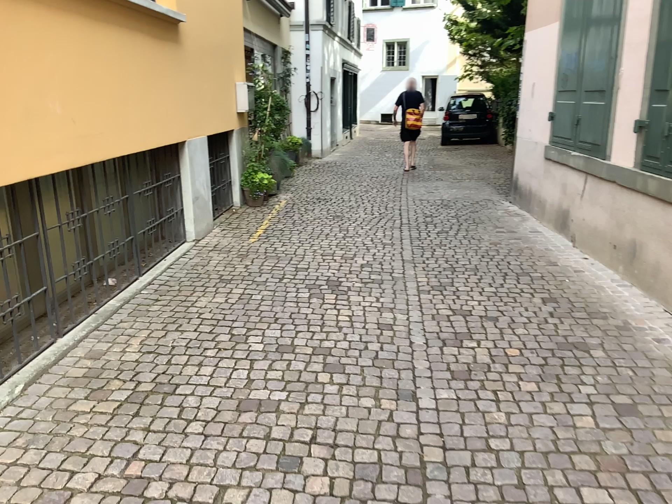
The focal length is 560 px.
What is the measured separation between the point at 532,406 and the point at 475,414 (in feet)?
0.97

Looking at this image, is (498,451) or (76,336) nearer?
(498,451)

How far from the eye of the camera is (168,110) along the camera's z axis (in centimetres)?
478

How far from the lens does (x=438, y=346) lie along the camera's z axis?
336cm

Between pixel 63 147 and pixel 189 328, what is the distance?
51.1 inches

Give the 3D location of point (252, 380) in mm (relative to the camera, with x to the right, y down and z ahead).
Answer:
(-411, 673, 2926)

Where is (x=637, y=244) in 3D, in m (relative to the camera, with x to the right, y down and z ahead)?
(2.30, -0.06, 4.18)

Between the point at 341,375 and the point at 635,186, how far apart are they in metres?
2.84

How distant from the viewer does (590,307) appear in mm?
3887

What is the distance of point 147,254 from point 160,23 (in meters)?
1.87

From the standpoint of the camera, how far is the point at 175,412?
2.63 m

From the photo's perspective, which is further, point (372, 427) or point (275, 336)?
point (275, 336)

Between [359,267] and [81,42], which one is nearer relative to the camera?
[81,42]

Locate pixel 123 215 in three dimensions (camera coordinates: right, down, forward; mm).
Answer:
(-1522, -272, 4105)

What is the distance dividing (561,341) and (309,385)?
159 centimetres

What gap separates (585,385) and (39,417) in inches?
105

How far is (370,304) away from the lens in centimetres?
402

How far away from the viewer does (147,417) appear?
258 centimetres

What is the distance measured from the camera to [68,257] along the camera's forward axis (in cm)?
348

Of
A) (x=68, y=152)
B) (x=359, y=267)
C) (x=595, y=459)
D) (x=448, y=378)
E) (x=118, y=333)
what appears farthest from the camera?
(x=359, y=267)

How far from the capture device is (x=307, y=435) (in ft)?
8.11

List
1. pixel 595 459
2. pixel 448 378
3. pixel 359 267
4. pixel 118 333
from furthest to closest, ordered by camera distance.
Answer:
pixel 359 267 → pixel 118 333 → pixel 448 378 → pixel 595 459

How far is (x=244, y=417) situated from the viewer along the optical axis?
8.52 feet
